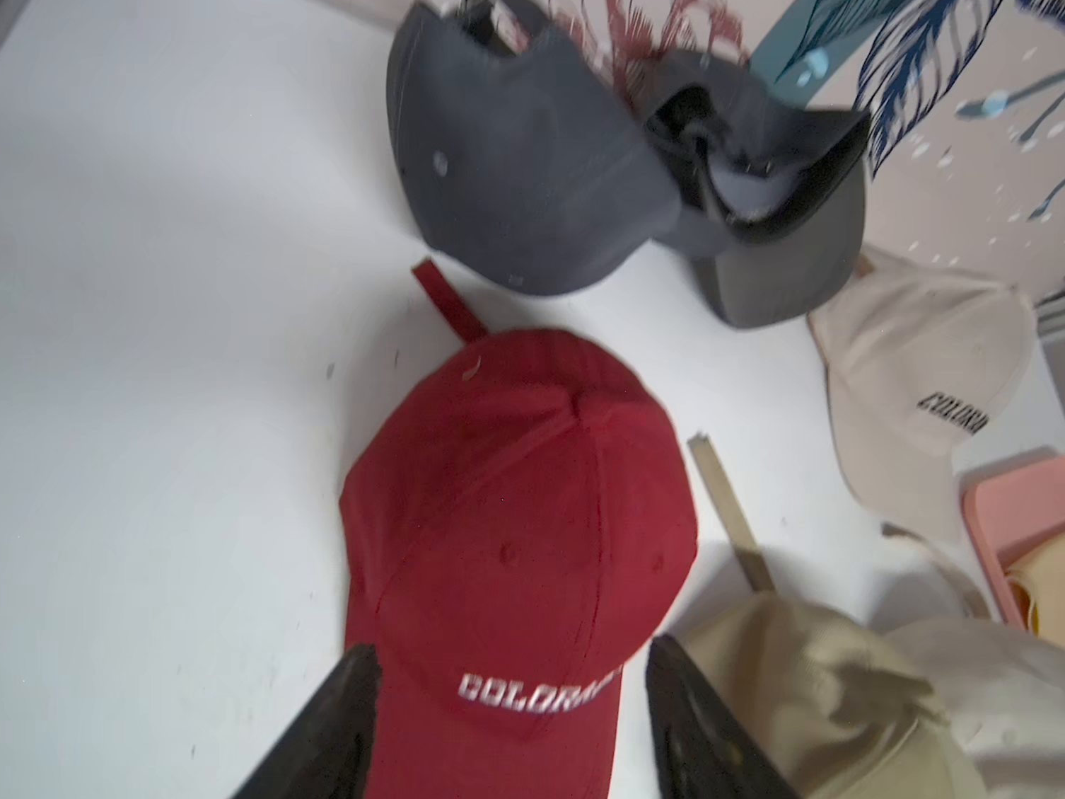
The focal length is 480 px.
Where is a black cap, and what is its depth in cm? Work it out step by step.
Location: (536, 180)
Opposite edges: (412, 210), (596, 77)
Size in the image = sqrt((596 - 412)**2 + (210 - 77)**2) = 227 px
Actual size ~ 10.8 cm
Distance = focal length * actual size / size in the image = 480 * 10.8 / 227 = 22.8 cm
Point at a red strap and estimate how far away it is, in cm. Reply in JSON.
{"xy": [465, 325], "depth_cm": 32.4}
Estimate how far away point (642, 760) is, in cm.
28.9
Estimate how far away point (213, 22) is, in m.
0.322
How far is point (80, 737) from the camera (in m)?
0.199
